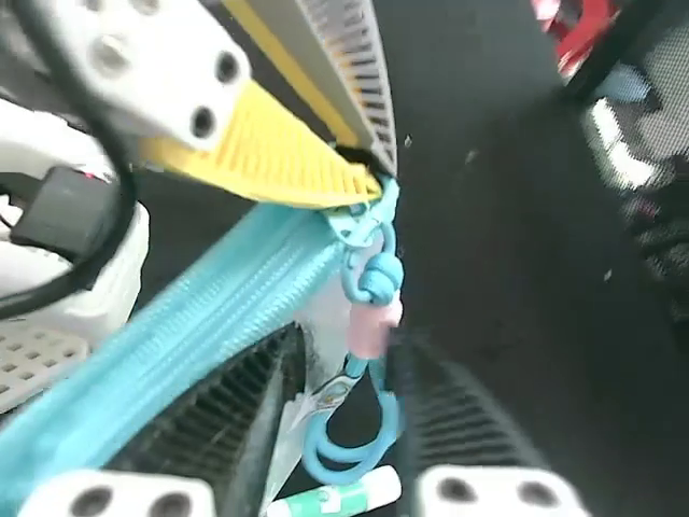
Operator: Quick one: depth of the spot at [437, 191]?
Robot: Looks like 0.414 m.
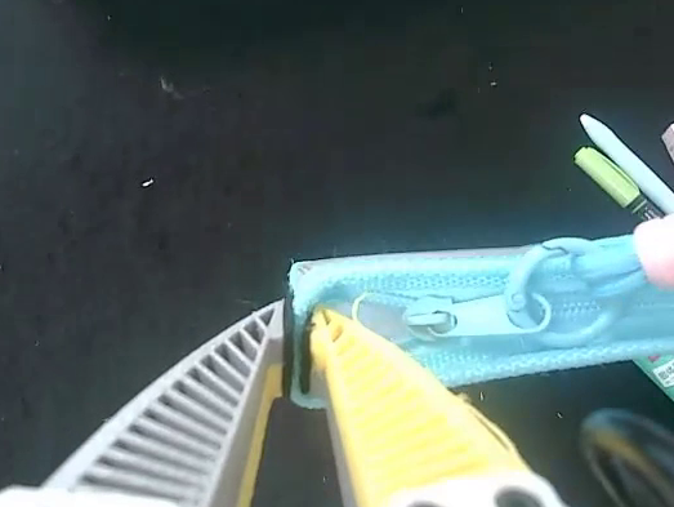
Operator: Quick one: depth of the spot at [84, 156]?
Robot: Looks like 0.359 m.
